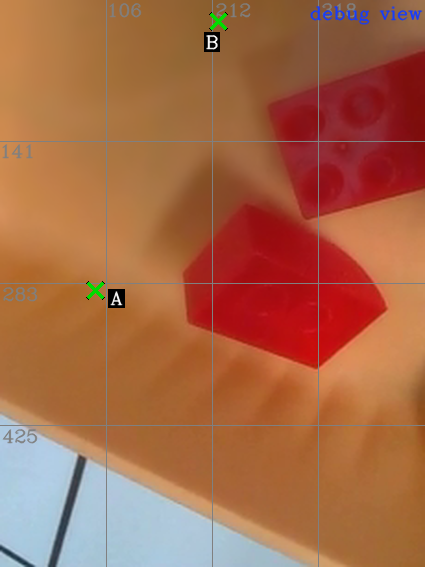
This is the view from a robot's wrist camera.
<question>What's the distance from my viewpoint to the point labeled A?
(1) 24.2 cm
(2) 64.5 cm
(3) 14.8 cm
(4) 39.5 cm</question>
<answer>1</answer>
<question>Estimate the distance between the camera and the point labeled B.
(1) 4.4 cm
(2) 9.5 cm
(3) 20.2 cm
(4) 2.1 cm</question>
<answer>3</answer>
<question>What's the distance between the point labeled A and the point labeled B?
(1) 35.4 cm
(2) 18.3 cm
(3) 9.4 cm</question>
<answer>3</answer>
